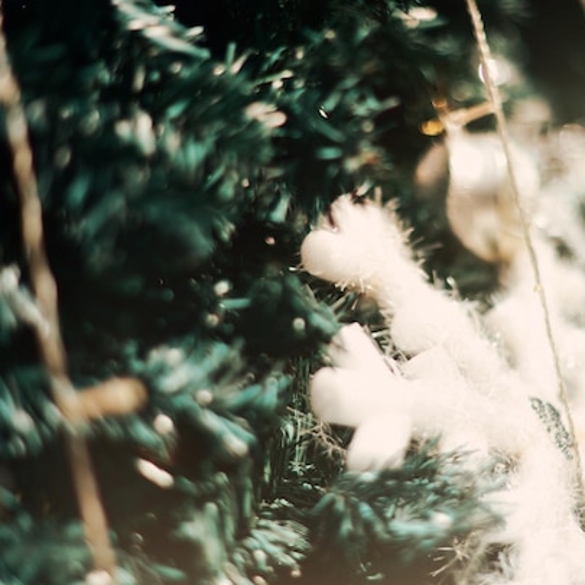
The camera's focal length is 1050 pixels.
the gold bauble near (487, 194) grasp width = 6.5 cm
